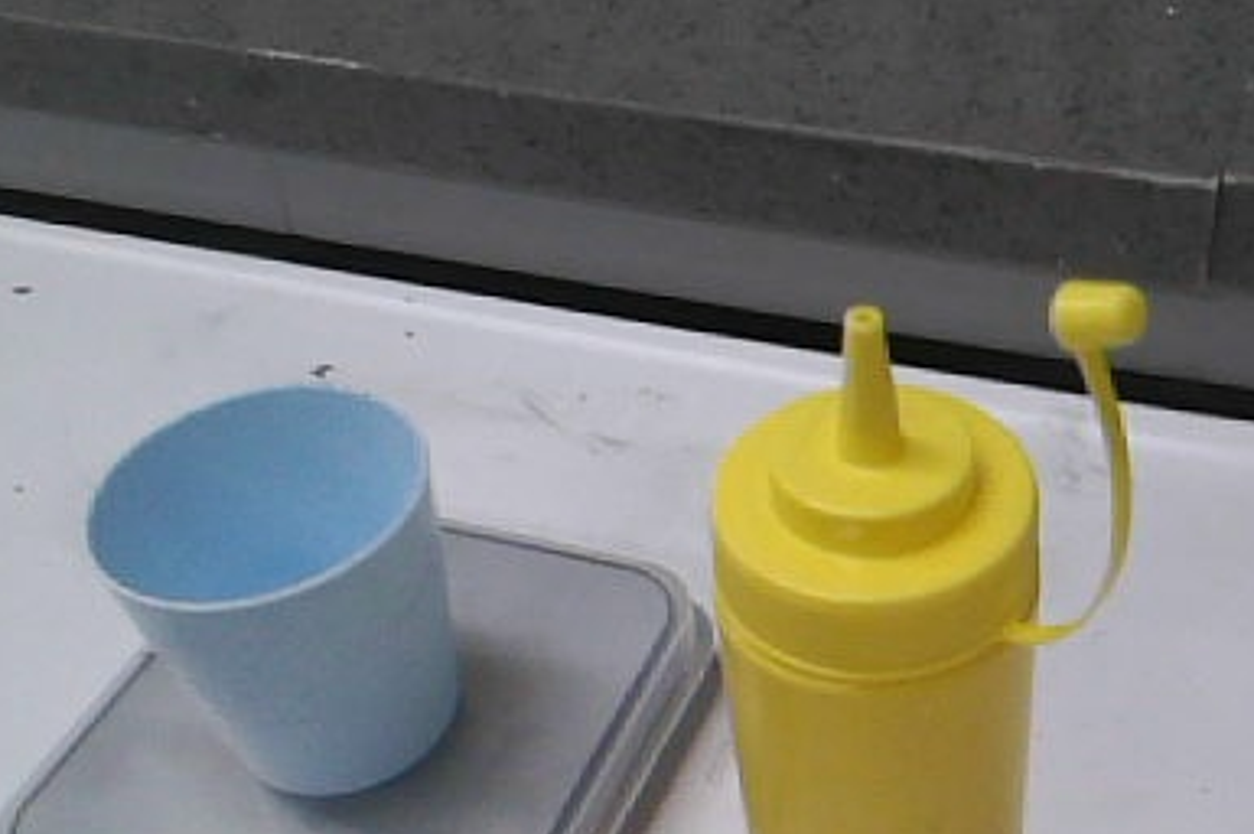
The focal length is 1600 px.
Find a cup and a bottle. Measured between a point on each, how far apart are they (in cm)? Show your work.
Cup: pixel (265, 535), depth ≈ 39.9 cm
Bottle: pixel (881, 542), depth ≈ 27.9 cm
Gap in the image plane ≈ 14.9 cm
Depth gap = 39.9 - 27.9 = 12.0 cm
Straight-line distance = sqrt(gap in the image plane^2 + depth gap^2) = sqrt(14.9^2 + 12.0^2) = 19.1 cm
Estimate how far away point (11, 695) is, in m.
0.489
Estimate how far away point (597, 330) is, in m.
0.609
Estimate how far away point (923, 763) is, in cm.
30.4
